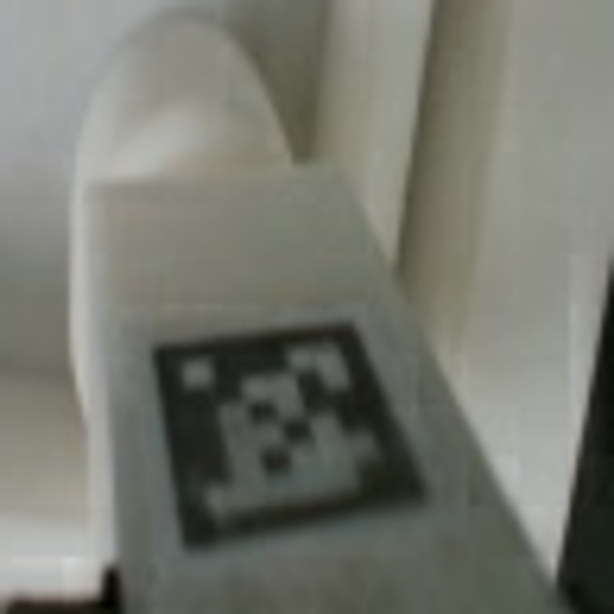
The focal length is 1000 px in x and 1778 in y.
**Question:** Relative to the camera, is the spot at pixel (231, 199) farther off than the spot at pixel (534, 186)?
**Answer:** no

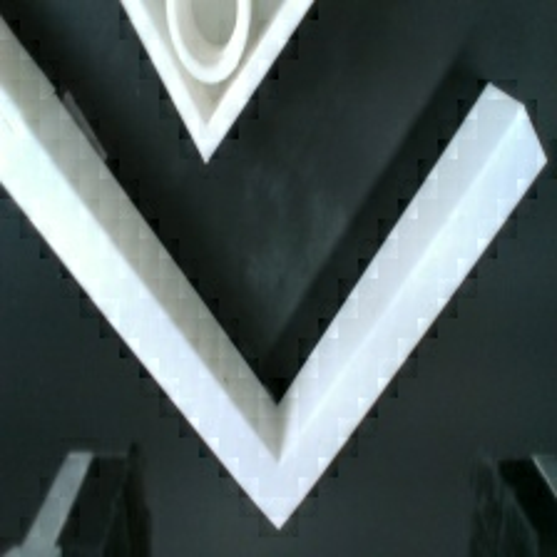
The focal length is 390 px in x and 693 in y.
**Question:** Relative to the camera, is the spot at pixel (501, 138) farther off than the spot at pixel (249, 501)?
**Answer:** no

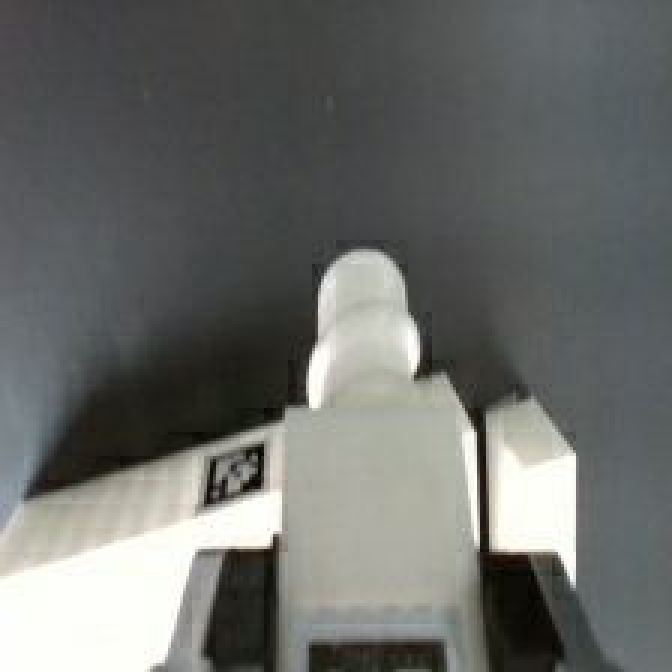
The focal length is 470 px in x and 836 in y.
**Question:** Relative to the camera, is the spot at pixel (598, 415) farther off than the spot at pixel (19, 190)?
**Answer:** yes

